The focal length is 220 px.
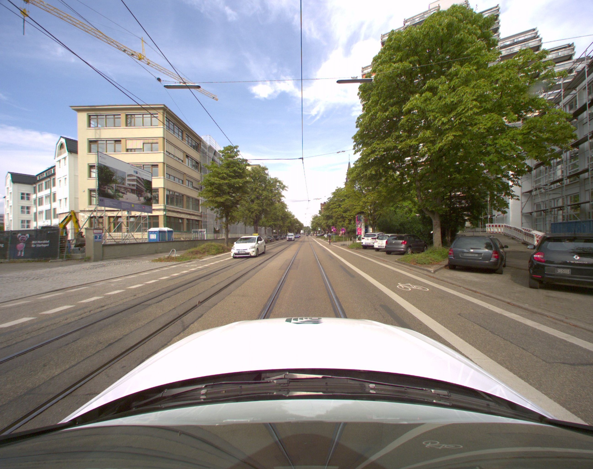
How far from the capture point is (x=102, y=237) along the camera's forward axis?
13908 mm

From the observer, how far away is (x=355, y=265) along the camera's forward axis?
35.2ft

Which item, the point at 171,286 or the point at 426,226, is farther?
the point at 426,226

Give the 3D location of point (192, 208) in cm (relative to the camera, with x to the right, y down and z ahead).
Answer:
(-2088, -468, 4295)

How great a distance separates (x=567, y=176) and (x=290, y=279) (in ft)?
70.5

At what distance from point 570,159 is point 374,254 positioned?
1841 centimetres

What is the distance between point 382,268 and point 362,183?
7250 mm

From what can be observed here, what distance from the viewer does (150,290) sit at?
6256 mm

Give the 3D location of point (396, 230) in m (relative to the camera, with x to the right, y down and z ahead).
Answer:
(12.52, -0.39, 28.92)

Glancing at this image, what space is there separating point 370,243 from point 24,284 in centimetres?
2099

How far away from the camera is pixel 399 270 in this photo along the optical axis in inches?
369

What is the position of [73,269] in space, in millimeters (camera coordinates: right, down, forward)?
(-10968, 1732, 10731)

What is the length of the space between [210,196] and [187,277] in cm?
1551

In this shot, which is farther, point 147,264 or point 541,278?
point 147,264

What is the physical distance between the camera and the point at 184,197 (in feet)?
130

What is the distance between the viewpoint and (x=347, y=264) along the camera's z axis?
11278 mm

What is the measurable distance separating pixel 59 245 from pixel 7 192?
9289 centimetres

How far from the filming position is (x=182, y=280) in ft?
24.9

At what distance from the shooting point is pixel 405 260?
11.1 m

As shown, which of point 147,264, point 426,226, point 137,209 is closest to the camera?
point 147,264

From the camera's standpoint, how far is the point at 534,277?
597 centimetres

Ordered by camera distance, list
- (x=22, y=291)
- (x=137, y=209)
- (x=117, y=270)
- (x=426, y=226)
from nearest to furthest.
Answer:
(x=22, y=291)
(x=117, y=270)
(x=137, y=209)
(x=426, y=226)

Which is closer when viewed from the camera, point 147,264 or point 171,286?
point 171,286
